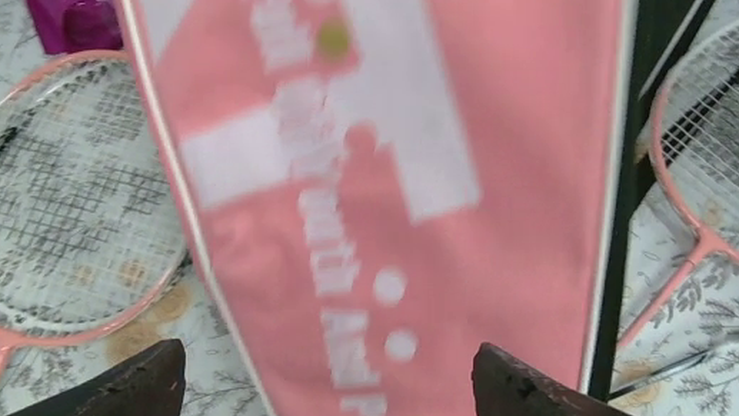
Is the pink cover at (385, 112) to the left or right of the pink-rimmed racket at (59, 238) in the image?
right
When the pink-rimmed racket at (59, 238) is moved over to the pink cover at (385, 112), does it end up farther from the camera or closer to it?
closer
For reaching the pink cover at (385, 112), does the pink-rimmed racket at (59, 238) go up or down in the picture?
up
